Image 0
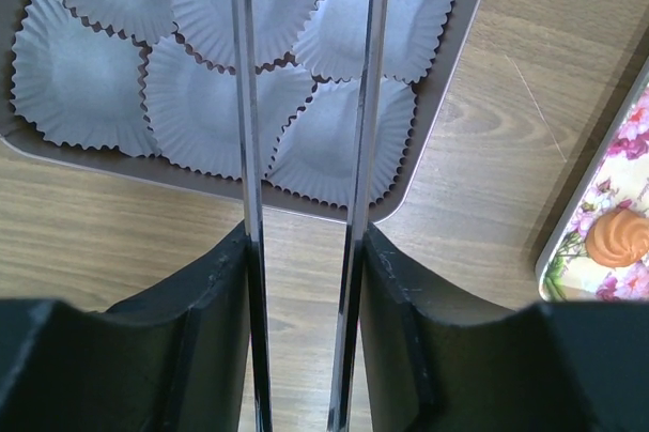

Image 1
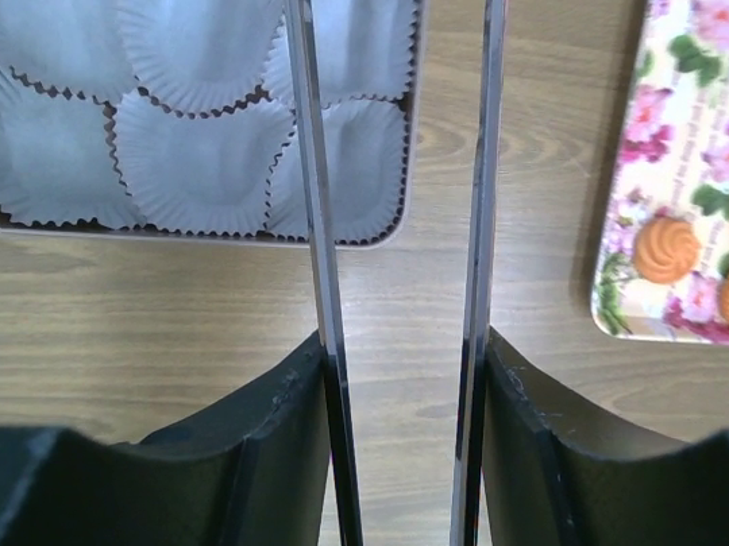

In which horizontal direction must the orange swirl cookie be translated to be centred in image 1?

left

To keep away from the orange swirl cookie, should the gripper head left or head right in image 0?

left

